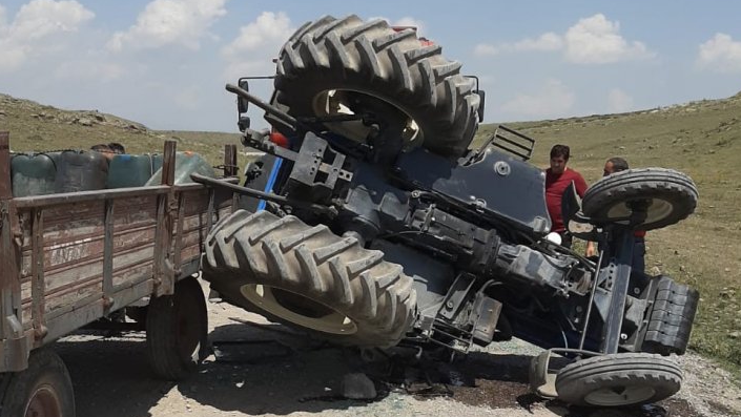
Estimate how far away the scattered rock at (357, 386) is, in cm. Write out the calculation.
Edge pixels: (342, 387), (375, 387)
Real size: about 24.3 cm
Size in the image = 375 - 342 = 33 px
Focal length: about 770 px
Distance from the camera = focal length * real size / size in the image = 770 * 24.3 / 33 = 567.0 cm
